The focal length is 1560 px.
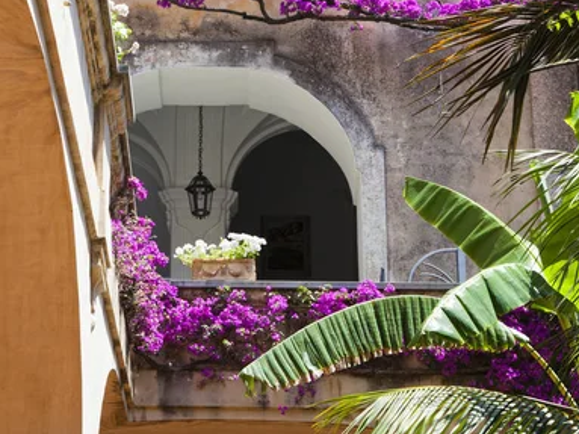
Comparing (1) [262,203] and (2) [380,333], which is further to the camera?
(1) [262,203]

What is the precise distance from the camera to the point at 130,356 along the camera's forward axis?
38.5ft

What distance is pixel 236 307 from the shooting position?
12.1 metres

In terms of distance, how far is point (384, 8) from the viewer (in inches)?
561

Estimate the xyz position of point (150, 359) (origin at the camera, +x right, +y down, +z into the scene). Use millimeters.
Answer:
(-1068, 1091, 12002)

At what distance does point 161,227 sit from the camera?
21544 mm

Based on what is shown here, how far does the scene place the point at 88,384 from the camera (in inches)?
346

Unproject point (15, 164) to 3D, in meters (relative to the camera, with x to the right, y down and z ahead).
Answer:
(-1.30, -0.25, 7.42)

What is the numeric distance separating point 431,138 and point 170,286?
13.1 ft

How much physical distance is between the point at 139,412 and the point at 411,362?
85.0 inches

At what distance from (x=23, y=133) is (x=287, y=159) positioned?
1483cm

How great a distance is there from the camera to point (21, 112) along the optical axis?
23.1 feet

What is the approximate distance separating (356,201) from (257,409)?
12.6 feet

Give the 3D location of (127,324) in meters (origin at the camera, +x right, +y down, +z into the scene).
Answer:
(-1.20, 0.79, 11.55)

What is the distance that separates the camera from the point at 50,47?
6.72 meters

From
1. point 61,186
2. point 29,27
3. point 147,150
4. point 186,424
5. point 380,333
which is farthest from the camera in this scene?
point 147,150

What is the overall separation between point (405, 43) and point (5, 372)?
784 centimetres

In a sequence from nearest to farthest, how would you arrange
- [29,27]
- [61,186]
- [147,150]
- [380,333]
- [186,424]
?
[29,27] < [61,186] < [380,333] < [186,424] < [147,150]

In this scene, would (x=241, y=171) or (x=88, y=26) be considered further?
(x=241, y=171)

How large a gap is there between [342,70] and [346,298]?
12.2ft

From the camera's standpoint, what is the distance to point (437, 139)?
1506 cm

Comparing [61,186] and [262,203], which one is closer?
[61,186]

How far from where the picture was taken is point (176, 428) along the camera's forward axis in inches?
520
